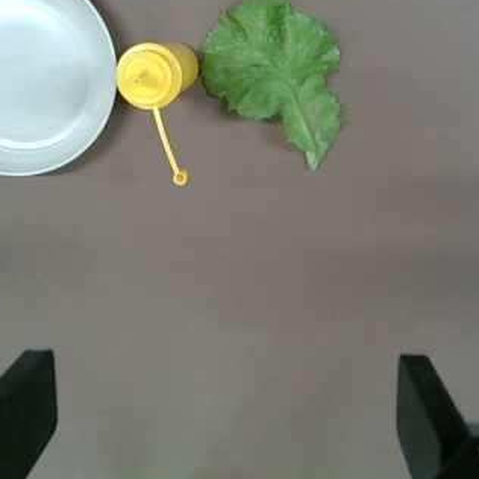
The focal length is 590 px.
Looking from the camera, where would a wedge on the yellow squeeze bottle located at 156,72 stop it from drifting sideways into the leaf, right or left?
right

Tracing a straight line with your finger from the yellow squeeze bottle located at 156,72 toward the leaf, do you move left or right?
right

